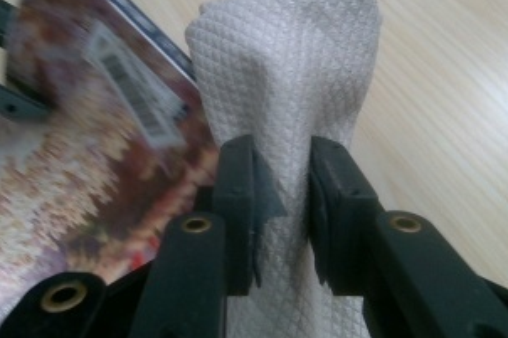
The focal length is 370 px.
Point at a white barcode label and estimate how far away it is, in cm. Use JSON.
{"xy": [153, 103], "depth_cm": 12.5}
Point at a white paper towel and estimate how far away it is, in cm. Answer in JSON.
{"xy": [283, 39], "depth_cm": 9.3}
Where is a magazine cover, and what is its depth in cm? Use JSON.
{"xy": [58, 199], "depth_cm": 16.4}
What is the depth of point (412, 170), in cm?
21.0
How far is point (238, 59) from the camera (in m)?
0.093
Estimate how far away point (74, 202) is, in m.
0.163
